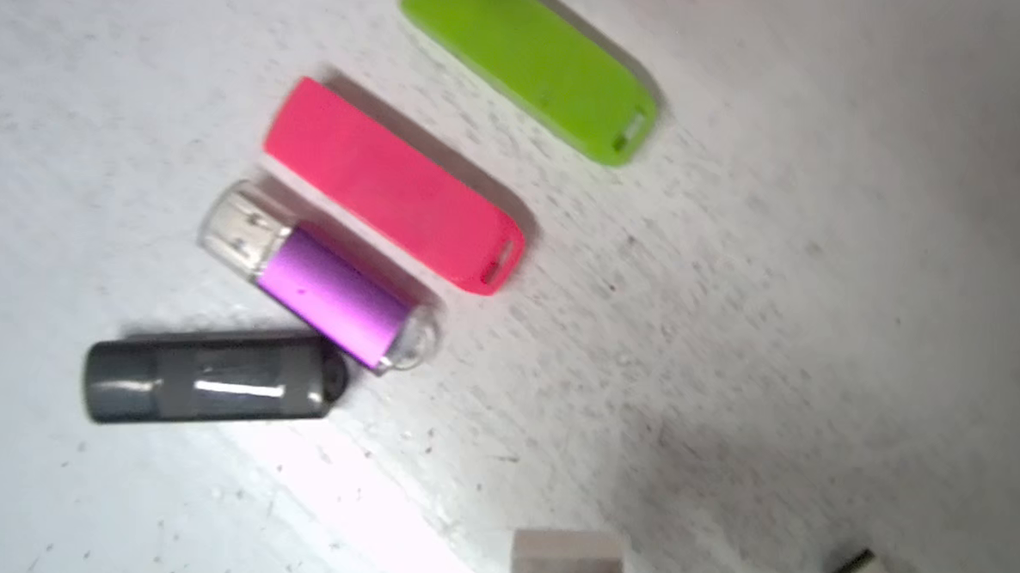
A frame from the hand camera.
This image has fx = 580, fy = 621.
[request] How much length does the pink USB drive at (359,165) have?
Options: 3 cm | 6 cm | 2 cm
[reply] 6 cm
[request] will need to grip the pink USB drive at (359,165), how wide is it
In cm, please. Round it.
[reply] 2 cm
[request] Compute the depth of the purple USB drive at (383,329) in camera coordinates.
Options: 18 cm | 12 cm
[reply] 12 cm
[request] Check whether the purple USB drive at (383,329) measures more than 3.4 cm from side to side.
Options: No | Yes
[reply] No
